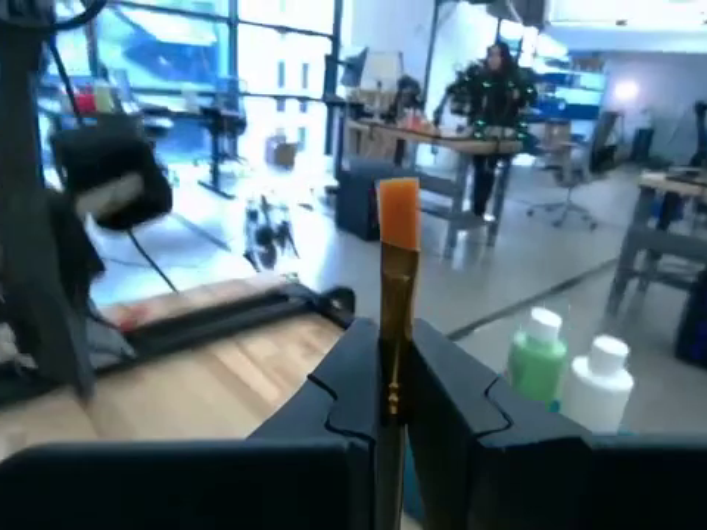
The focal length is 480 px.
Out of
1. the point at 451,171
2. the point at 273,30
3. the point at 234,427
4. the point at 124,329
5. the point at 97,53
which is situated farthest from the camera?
the point at 273,30

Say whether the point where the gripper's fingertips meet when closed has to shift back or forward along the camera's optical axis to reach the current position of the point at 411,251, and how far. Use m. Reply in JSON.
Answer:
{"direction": "back", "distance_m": 0.018}

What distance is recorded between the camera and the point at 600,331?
8.599ft

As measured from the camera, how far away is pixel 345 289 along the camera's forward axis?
775mm

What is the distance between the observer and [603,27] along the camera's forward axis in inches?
173.56

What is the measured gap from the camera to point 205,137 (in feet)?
14.951

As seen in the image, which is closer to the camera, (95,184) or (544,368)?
(95,184)

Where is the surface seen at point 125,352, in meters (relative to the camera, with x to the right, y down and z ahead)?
(-0.274, 0.106, 0.578)

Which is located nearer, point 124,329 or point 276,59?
point 124,329

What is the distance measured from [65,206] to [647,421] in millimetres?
2284

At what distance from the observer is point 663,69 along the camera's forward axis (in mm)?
4124

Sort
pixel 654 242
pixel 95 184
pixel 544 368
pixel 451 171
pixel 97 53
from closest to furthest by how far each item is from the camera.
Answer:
pixel 95 184
pixel 544 368
pixel 654 242
pixel 451 171
pixel 97 53

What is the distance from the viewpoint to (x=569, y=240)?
13.629 ft

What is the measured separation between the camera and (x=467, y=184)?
11.436 ft

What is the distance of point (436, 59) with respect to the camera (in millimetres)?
4318

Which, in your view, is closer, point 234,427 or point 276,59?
point 234,427

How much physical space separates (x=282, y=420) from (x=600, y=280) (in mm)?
3678

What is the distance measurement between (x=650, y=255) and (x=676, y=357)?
0.637m

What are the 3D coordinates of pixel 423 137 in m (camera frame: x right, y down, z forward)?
(0.485, -0.883, 3.317)

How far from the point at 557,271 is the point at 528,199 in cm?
167.0

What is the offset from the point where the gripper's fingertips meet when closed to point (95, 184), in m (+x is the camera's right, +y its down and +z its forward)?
(-0.123, -0.053, 0.098)

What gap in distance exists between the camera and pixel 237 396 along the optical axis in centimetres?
55.5

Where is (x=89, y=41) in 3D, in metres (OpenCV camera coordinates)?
(-2.186, -1.846, 3.922)

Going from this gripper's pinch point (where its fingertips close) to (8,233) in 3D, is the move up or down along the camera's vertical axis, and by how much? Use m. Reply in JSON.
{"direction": "up", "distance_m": 0.030}

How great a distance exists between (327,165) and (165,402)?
4.642m

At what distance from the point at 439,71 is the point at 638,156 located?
198.8 cm

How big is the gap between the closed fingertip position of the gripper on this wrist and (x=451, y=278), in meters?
3.094
